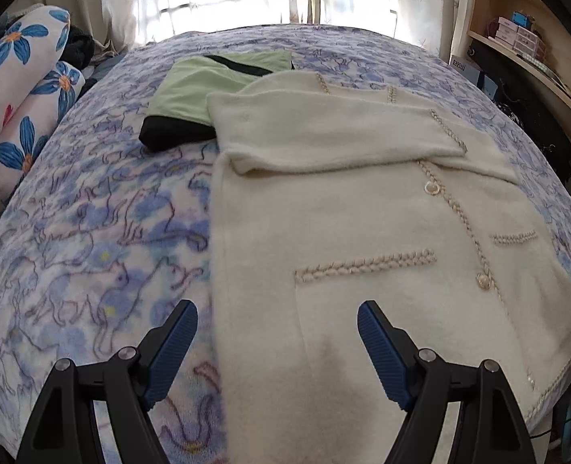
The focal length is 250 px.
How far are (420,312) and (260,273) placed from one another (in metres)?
0.15

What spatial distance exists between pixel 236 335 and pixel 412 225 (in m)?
0.21

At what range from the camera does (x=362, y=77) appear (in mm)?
529

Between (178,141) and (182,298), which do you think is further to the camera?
(178,141)

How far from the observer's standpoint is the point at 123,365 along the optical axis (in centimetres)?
6.2

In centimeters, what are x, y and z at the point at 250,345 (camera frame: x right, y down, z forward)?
(-2.8, 9.2, 18.5)

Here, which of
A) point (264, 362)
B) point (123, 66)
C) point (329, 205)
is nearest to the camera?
point (264, 362)

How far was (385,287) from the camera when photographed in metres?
0.21

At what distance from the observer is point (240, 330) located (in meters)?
0.19

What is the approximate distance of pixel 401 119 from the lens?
0.37 meters

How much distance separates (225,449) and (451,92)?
0.92 metres

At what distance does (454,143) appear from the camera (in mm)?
346

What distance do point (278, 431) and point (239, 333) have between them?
0.09m

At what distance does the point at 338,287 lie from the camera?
0.21 meters

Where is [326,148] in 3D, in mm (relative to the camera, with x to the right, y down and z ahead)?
(56, -113, 318)

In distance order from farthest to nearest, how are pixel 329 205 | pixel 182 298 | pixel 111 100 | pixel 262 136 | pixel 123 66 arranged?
1. pixel 123 66
2. pixel 111 100
3. pixel 262 136
4. pixel 329 205
5. pixel 182 298

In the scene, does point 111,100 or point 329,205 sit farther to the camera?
point 111,100

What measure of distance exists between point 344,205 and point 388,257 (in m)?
0.08

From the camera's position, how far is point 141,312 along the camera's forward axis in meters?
0.20

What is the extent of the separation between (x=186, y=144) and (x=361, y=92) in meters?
0.37

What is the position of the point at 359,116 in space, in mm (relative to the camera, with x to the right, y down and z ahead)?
(119, -184, 354)

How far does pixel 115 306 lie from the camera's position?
194 mm

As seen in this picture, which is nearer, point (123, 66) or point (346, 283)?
point (346, 283)
